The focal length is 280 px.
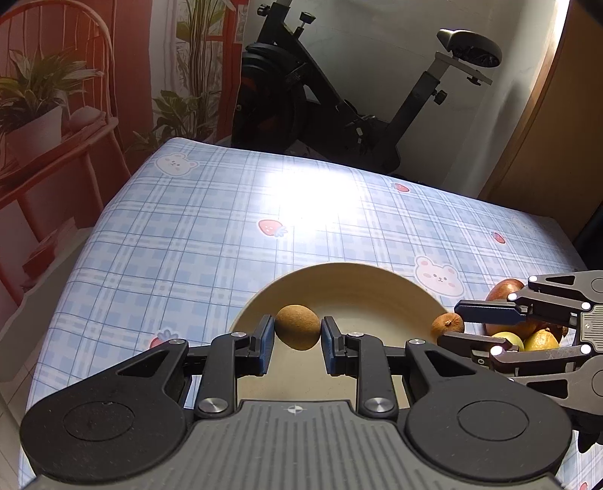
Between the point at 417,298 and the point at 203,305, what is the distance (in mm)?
176

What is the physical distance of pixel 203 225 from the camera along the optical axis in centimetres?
27.1

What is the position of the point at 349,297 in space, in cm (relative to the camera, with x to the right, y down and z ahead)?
(4.3, 3.4, 22.8)

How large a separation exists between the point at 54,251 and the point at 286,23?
40.17 inches

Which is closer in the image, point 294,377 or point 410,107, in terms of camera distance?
point 294,377

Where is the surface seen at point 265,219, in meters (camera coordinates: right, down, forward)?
(-0.032, -0.039, 0.291)

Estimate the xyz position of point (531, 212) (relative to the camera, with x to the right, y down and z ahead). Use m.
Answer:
(0.593, -0.112, 0.522)

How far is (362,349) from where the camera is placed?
0.308ft

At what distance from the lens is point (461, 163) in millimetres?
935

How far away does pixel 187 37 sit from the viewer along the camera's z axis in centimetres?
54.9

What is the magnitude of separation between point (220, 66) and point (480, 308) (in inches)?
36.42

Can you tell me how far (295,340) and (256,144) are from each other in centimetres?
108.9

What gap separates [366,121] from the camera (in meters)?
0.72

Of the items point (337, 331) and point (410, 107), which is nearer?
point (337, 331)

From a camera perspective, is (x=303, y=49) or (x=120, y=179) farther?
(x=303, y=49)

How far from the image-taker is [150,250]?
0.24 m

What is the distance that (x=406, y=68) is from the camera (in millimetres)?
913

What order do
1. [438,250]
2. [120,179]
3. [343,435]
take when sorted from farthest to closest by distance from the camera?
1. [120,179]
2. [438,250]
3. [343,435]

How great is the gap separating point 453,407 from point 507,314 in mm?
155

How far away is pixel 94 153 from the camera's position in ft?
1.65

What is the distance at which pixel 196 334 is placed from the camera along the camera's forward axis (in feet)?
0.64

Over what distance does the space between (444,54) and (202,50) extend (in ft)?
2.37

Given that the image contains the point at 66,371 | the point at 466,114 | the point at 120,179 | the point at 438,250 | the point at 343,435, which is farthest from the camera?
the point at 466,114
